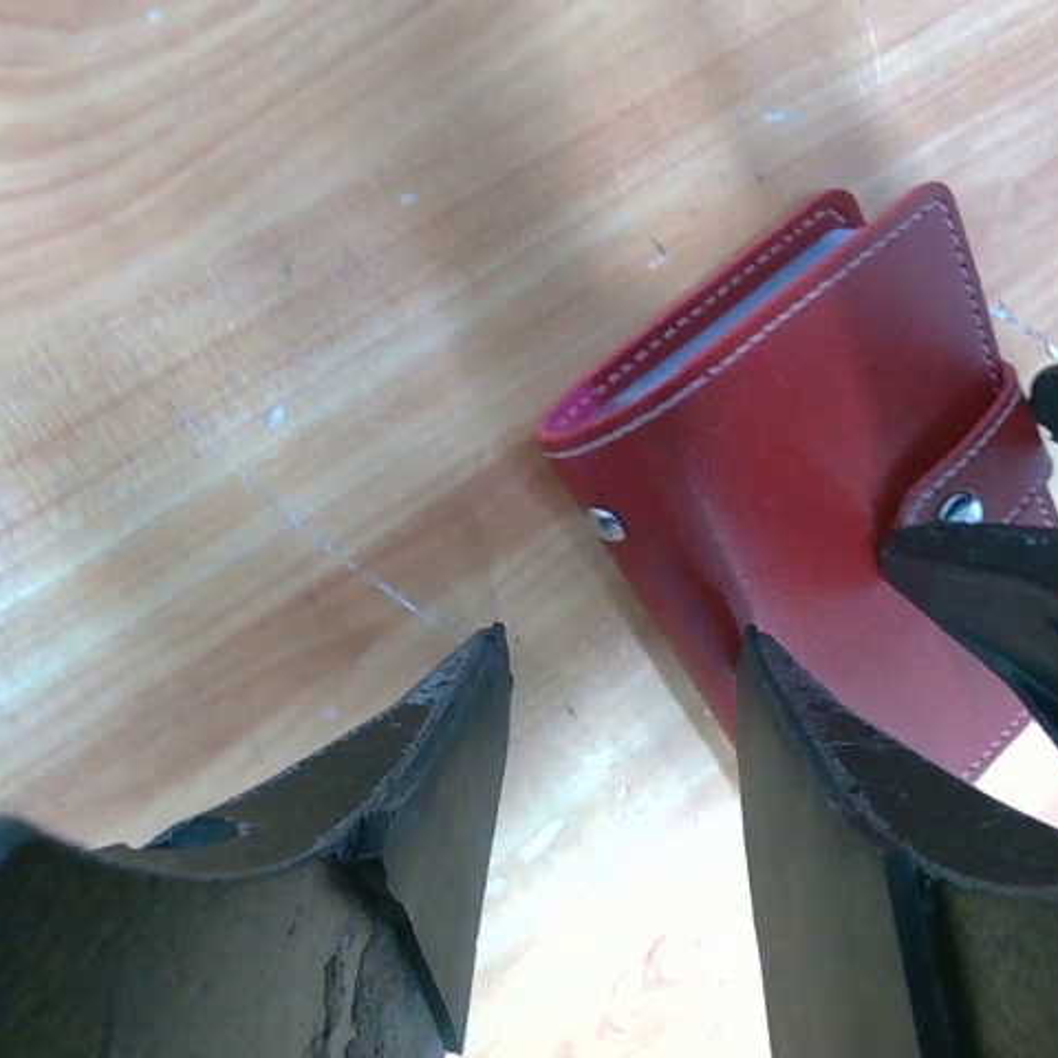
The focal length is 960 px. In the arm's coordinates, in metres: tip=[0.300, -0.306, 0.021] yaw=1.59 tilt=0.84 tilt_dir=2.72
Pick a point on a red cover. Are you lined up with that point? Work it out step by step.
Red cover: pixel (836, 419)
Spot straight below the gripper: (589, 632)
Error right in the picture ≈ 0.033 m
Error up in the picture ≈ 0.036 m
Picture right, in the arm's axes = (cos(yaw), sin(yaw)) = (cos(1.59), sin(1.59)) = (-0.019, 1.000)
Picture up, in the arm's axes = (-sin(yaw), cos(yaw)) = (-1.000, -0.019)
Move = error right × picture right + error up × picture up = 0.033 × (-0.019, 1.000) + 0.036 × (-1.000, -0.019) = (-0.037, 0.032) m
Target = tip + move = (0.300, -0.306) + (-0.037, 0.032) = (0.263, -0.274) m
Distance to move = √((-0.037)² + 0.032²) = 0.049 m
Lined up (within 0.02 m)? 0.049 ≥ 0.02, so no
